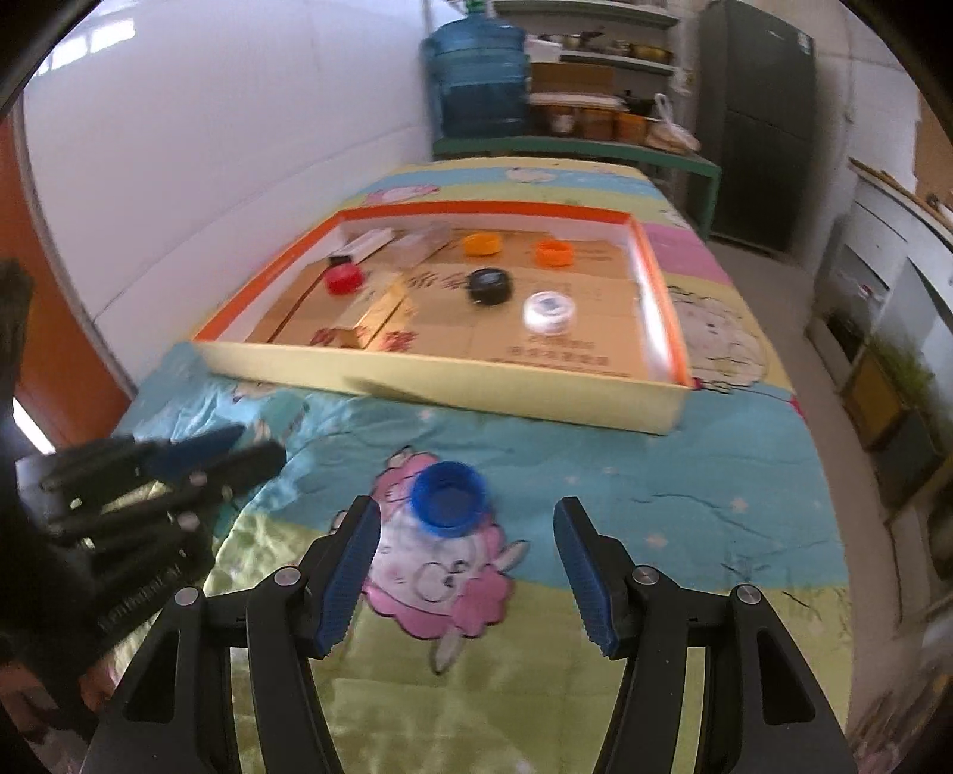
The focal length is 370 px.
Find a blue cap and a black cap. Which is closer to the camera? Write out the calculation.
Blue cap: pixel (448, 493), depth ≈ 14.9 cm
Black cap: pixel (488, 286), depth ≈ 22.9 cm
Comparison: 14.9 < 22.9
Answer: blue cap
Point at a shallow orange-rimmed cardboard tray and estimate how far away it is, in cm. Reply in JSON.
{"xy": [613, 380], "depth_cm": 14.6}
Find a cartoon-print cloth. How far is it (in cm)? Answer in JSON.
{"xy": [464, 665], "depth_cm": 10.6}
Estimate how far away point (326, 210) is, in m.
0.47
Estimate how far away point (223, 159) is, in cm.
26.6
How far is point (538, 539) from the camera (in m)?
0.14
